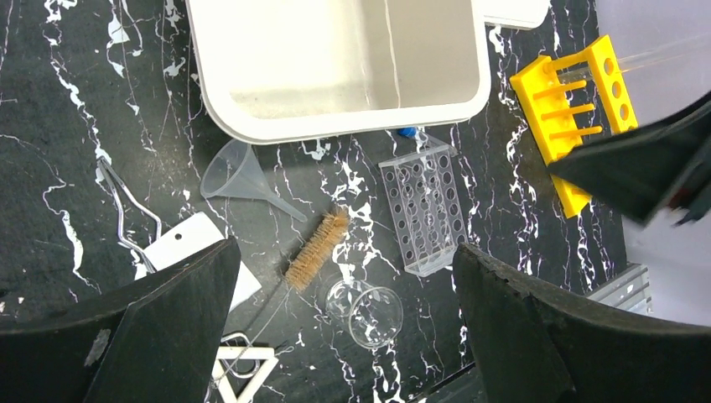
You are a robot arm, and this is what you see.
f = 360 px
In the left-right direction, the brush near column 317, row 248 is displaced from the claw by 2.9cm left.
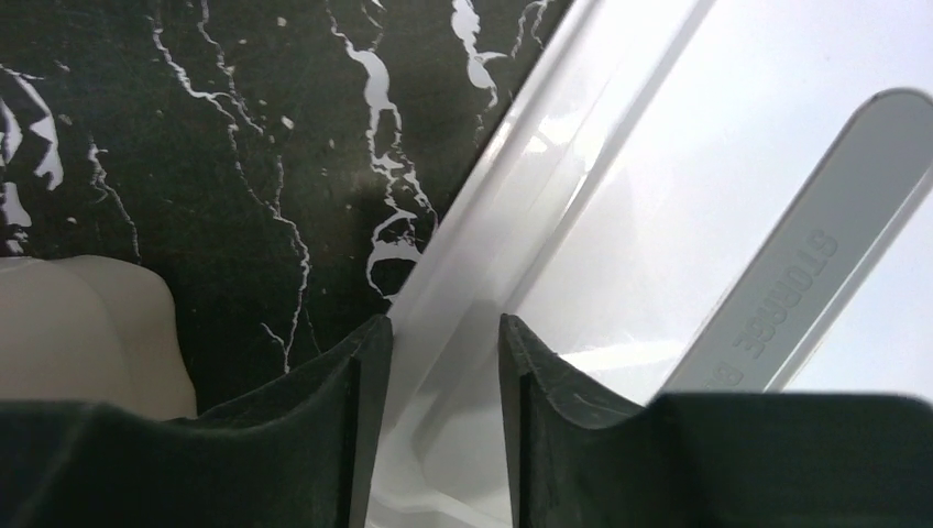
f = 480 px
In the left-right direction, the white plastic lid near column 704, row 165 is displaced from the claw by 8.4cm right.
